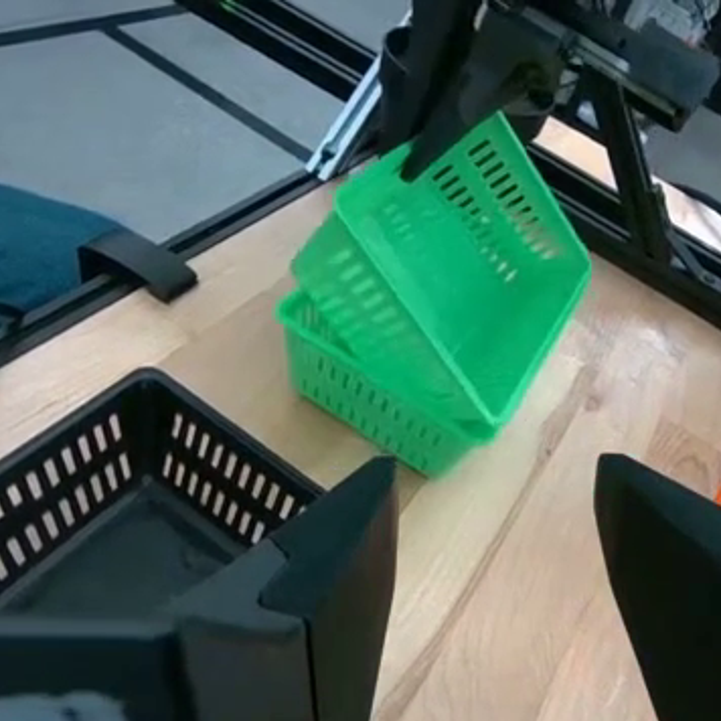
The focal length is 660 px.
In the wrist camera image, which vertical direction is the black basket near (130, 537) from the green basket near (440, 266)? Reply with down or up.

Down.

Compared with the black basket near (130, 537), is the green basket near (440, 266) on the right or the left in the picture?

Right.

